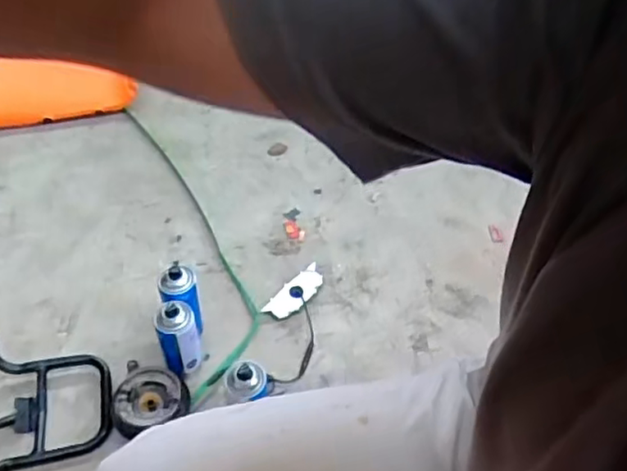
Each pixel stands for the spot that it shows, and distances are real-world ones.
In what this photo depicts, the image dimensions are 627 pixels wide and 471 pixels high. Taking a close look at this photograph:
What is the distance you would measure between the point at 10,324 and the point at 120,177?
0.333 meters

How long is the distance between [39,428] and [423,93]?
962 mm

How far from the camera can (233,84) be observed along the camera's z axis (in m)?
0.242

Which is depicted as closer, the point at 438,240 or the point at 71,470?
the point at 71,470

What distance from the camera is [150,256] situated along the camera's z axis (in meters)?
1.208

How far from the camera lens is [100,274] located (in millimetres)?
1161

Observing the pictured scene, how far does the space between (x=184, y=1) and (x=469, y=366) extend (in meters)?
0.439

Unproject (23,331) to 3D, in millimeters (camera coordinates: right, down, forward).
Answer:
(-513, 169, 1103)

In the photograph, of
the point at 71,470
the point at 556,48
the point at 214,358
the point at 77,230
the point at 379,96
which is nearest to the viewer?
the point at 556,48

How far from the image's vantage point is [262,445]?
49.2 cm

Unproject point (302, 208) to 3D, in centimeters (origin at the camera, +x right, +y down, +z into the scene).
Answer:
(-2.2, -5.6, 129.5)

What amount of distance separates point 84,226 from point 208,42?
105.5 cm

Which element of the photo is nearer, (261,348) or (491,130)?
(491,130)

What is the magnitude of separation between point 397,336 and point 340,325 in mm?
106

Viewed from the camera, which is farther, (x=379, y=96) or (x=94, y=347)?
(x=94, y=347)

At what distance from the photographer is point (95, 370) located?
1.059 m

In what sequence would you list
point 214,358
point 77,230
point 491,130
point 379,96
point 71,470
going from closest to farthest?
point 379,96 → point 491,130 → point 71,470 → point 214,358 → point 77,230

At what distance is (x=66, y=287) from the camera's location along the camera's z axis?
1.144 m

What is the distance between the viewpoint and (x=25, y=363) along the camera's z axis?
3.359 feet

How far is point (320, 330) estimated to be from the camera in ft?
3.762

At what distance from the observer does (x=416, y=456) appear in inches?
19.47

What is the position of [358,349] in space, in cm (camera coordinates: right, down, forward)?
(8.2, 20.7, 113.1)

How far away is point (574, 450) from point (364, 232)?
1026mm
